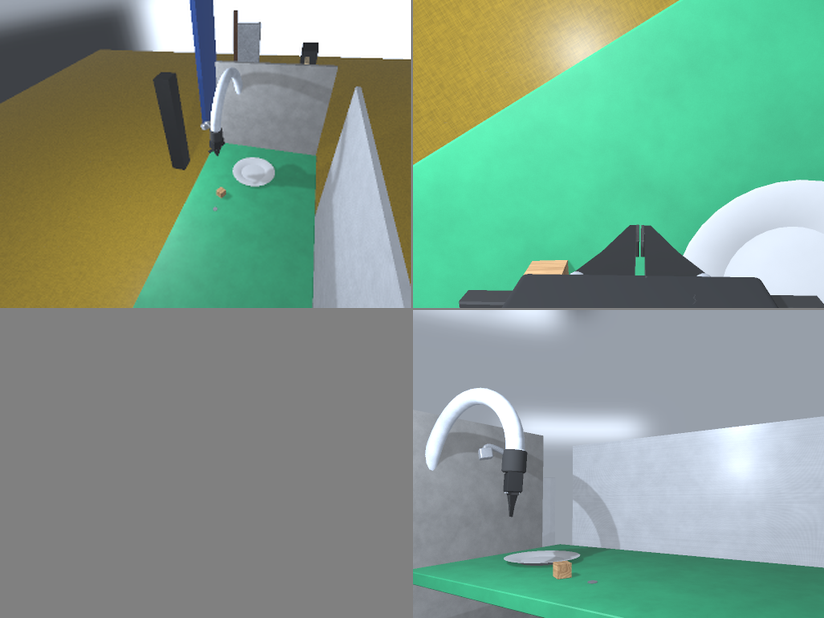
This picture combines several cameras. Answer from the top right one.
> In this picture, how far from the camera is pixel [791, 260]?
About 28.0cm.
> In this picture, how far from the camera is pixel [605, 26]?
About 110.8cm.
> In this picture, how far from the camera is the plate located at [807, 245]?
About 27.7cm.
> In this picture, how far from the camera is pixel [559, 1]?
About 110.1cm.
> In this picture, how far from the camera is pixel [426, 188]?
About 28.9cm.
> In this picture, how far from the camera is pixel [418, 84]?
About 117.4cm.
